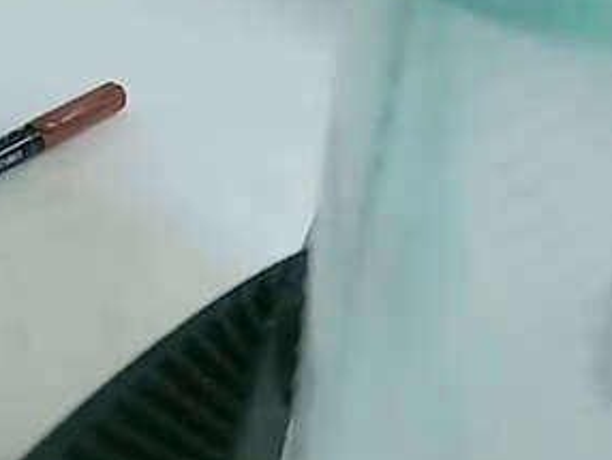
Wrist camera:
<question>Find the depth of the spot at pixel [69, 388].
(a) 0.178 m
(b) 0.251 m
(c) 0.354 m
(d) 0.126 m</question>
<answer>b</answer>
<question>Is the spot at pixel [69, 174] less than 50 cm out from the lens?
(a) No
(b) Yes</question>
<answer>b</answer>
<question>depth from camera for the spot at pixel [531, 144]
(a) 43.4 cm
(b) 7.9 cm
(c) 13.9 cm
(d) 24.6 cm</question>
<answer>b</answer>
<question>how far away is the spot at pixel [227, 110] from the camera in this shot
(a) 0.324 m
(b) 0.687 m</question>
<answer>a</answer>
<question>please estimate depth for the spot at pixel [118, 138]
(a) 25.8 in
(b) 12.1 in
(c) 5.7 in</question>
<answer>b</answer>
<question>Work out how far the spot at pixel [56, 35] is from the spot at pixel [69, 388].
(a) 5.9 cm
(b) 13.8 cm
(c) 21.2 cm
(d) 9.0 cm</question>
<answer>b</answer>
